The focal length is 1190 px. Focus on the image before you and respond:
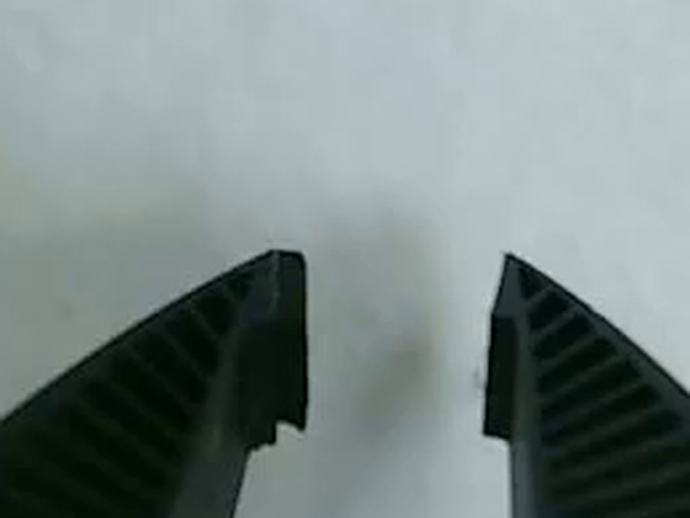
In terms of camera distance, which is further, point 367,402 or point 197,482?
point 367,402

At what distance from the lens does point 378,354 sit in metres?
0.142

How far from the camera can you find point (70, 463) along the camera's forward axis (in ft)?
0.334

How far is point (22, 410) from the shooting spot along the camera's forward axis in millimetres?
108

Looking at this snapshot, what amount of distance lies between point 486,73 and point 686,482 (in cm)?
5.6

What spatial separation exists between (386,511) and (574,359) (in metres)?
0.038

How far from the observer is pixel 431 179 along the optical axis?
0.138 m

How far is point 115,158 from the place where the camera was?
0.446ft

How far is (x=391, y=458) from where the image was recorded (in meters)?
0.142

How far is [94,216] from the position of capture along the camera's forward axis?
0.137m

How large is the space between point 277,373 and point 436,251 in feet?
0.082

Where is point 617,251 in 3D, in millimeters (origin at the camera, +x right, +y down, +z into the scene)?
(32, -1, 140)

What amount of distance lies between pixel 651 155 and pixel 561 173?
0.037 feet

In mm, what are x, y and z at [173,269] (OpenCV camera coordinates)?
(-20, 1, 140)

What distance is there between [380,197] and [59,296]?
3.9 cm

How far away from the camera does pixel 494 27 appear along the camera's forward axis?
13.7 centimetres

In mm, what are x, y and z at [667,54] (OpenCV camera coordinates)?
(38, -24, 139)

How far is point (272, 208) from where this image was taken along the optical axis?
0.138 m
